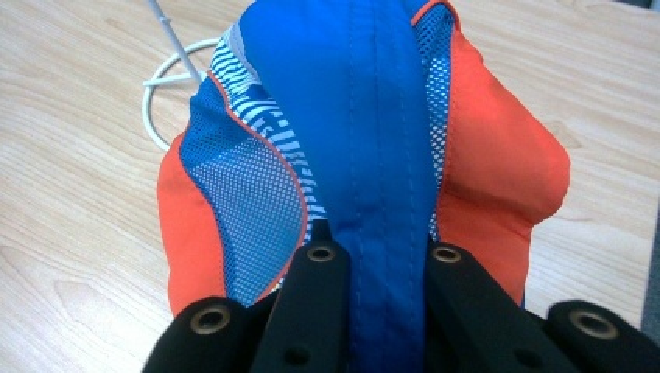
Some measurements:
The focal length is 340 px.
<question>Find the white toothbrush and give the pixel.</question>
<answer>I can't tell, because I don't see any white toothbrush.</answer>
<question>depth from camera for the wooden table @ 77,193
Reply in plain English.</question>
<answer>The z-distance from the camera to the wooden table @ 77,193 is 10.9 inches.</answer>
